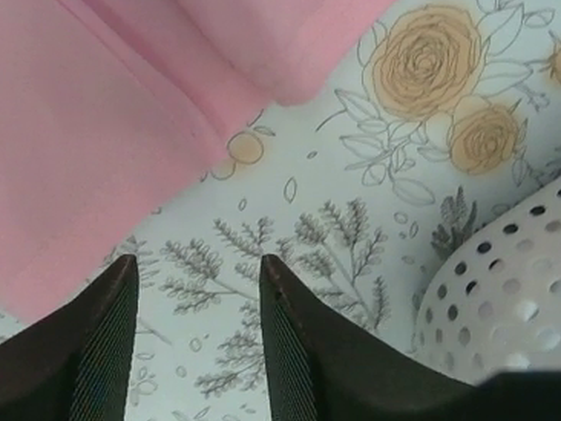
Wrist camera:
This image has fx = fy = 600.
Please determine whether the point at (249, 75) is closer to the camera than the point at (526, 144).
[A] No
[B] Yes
B

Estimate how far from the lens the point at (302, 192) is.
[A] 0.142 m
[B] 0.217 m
B

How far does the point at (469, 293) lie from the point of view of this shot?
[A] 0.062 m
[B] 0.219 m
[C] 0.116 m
B

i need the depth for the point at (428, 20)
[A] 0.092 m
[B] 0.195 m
B

